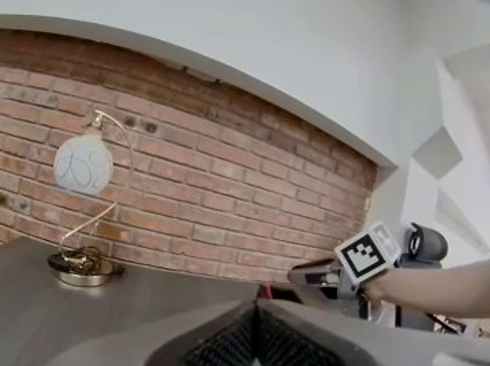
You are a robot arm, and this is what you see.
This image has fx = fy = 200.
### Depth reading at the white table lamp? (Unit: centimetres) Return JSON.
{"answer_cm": 33.8}

